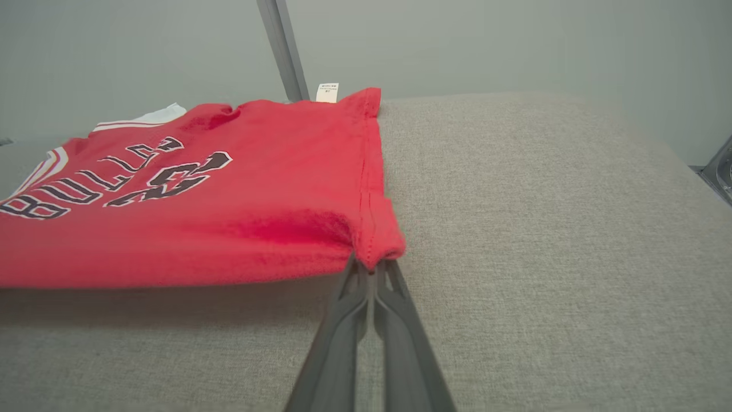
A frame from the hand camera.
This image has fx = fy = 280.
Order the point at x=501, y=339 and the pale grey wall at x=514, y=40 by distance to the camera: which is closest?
the point at x=501, y=339
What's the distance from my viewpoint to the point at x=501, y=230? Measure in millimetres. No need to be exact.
roughly 192 millimetres
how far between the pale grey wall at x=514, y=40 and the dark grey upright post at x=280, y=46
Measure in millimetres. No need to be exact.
roughly 470 millimetres
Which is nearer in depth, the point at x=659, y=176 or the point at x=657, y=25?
the point at x=659, y=176
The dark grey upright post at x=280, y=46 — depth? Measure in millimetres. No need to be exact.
roughly 595 millimetres
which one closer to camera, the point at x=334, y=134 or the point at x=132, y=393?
the point at x=132, y=393
